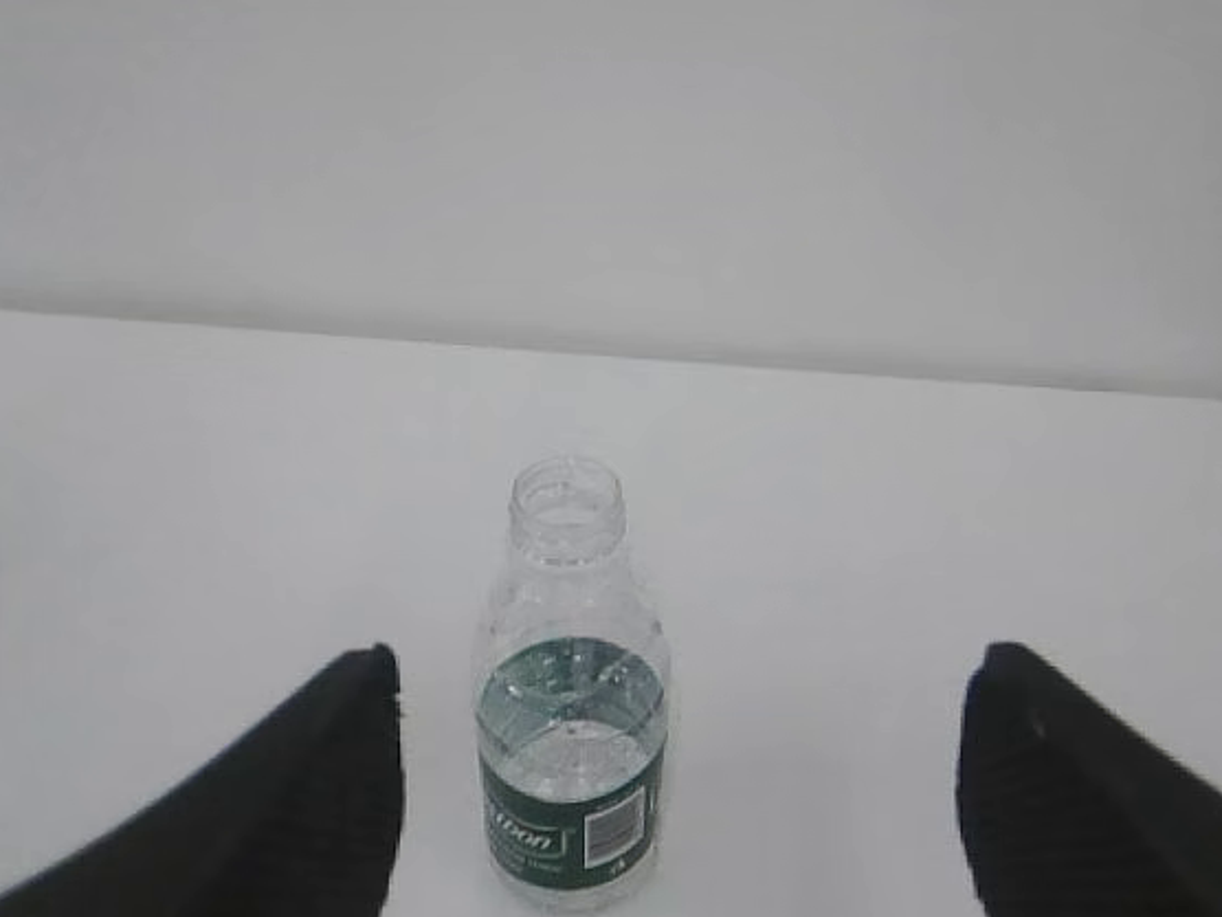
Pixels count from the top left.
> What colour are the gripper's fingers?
The gripper's fingers are black.
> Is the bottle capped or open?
Open, with no cap
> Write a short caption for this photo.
A clear bottle with a printed label stands on a white surface between two gripper fingers.
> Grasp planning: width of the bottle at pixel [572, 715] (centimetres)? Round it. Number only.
5
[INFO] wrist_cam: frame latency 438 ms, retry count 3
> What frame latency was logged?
The logged frame latency was 438 ms.
